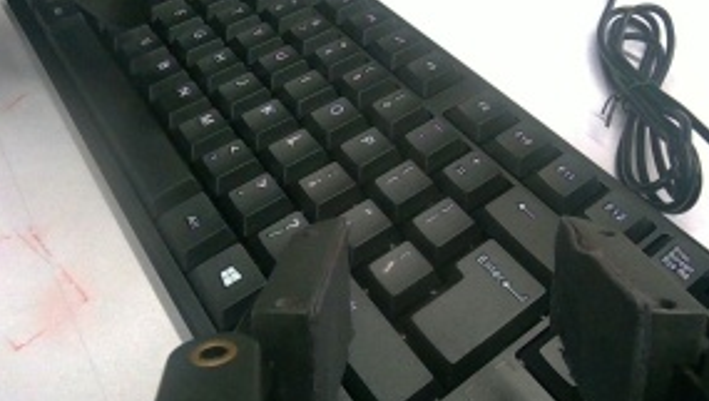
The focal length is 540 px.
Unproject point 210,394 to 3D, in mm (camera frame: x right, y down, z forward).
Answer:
(-17, 23, 63)

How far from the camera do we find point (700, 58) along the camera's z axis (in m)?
0.229

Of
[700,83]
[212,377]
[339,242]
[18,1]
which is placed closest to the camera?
[212,377]

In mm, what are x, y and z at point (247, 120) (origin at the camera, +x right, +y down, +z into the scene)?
(-35, -27, 188)

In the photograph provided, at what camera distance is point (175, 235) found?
0.162 metres

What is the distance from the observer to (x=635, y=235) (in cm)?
14.7

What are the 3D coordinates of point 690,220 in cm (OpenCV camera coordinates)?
(11.5, 0.7, 17.4)

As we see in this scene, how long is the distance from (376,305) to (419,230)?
0.024 m

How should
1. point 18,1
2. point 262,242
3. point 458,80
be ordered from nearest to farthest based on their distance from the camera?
point 262,242 < point 458,80 < point 18,1

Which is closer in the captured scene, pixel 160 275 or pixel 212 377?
pixel 212 377

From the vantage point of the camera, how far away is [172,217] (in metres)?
0.166

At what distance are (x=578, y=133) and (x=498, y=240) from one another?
78mm

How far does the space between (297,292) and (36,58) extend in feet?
0.765

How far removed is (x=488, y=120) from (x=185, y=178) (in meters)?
0.099

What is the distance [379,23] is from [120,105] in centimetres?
10.0

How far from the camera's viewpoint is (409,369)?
128 millimetres

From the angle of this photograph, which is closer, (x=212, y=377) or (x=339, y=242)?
(x=212, y=377)

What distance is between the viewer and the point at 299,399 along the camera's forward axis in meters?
0.074

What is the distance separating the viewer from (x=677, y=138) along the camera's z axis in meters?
0.169

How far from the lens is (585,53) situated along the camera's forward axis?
23.4 cm

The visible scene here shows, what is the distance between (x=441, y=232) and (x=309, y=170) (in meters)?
0.049

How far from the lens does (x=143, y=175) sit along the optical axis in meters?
0.180

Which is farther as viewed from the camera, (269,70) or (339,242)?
(269,70)
